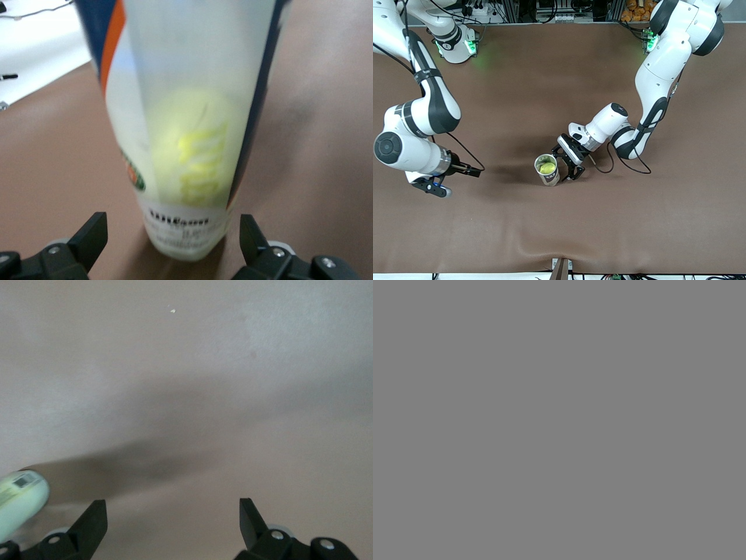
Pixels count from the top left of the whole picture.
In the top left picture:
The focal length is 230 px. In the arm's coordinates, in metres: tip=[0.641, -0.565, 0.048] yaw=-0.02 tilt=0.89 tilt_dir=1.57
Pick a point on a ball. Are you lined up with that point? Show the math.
Ball: at (196, 149)
Where the gripper would land if lowered straight down: (174, 227)
Error right in the picture ~ 0.017 m
Error up in the picture ~ -0.009 m (as if seen from straight overhead; perspective puts the point's pixel above the landing spot)
Picture right, in the arm's axes = (cos(yaw), sin(yaw)) = (cos(-0.02), sin(-0.02)) = (1.000, -0.020)
Picture up, in the arm's axes = (-sin(yaw), cos(yaw)) = (0.020, 1.000)
Move = error right * picture right + error up * picture up = 0.017 * (1.000, -0.020) + (-0.009) * (0.020, 1.000) = (0.017, -0.009) m
New position = tip + move = (0.641, -0.565) + (0.017, -0.009) = (0.658, -0.574) m
Distance to move = sqrt(0.017**2 + (-0.009)**2) = 0.019 m
Lined up (within 0.02 m)? 0.019 < 0.02, so yes
